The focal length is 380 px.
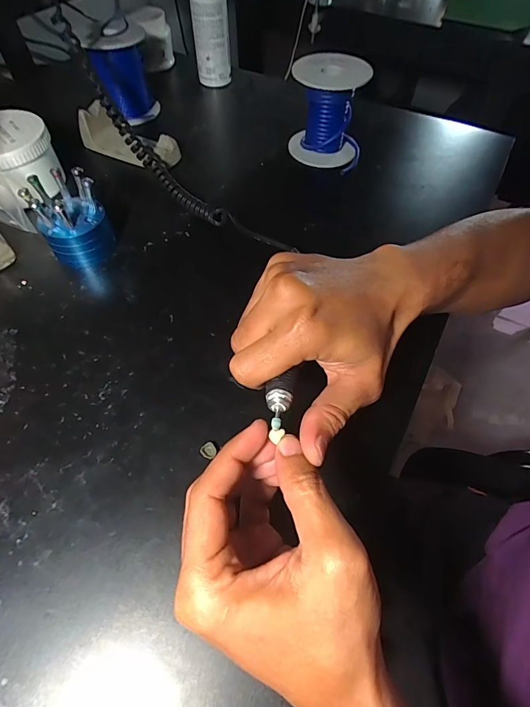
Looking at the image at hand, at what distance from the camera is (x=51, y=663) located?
0.20m

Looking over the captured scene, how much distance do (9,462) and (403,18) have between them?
108.8cm

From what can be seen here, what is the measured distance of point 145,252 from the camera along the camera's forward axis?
37.4 centimetres

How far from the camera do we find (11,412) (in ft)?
0.92

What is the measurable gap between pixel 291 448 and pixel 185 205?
30.9 cm

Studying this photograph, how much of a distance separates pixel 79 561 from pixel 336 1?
1.09 metres

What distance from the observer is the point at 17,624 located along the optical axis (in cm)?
21.3

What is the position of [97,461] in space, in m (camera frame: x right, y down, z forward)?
(-0.116, 0.074, 0.261)

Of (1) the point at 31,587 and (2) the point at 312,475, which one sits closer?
(2) the point at 312,475

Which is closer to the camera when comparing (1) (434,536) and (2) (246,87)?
(1) (434,536)

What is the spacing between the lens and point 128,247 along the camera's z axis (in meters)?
0.38

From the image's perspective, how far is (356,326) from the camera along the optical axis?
21.5 cm

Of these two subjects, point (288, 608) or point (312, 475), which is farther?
point (312, 475)

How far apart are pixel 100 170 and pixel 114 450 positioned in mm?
363

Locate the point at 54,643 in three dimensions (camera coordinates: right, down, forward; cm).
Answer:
(-11.5, 15.8, 20.9)

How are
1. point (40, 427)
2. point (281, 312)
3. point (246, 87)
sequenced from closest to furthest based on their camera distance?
point (281, 312), point (40, 427), point (246, 87)

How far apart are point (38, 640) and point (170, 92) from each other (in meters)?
0.66

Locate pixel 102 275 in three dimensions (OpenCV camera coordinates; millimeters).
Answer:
(-154, -75, 357)

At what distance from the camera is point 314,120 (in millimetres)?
437

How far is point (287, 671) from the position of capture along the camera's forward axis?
0.506ft

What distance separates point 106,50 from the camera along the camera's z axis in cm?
44.4

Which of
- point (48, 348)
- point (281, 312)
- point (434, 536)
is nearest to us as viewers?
point (281, 312)

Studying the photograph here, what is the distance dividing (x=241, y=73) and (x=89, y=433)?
1.944 ft
